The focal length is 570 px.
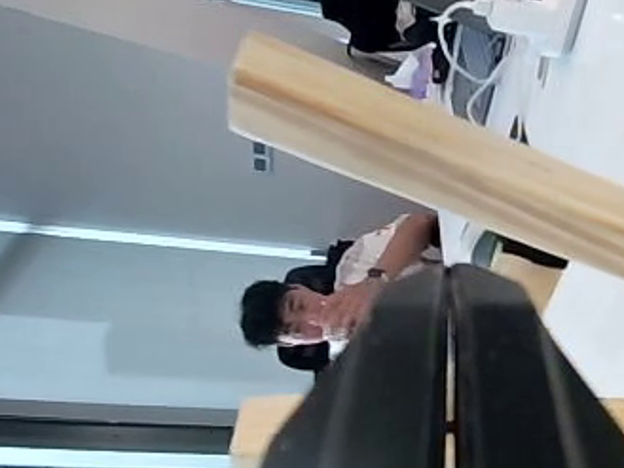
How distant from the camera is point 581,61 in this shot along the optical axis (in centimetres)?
50.1

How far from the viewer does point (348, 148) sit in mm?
128

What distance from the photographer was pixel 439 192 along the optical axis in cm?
13.1

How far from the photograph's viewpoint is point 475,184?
0.13 m

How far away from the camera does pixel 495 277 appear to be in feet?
0.28
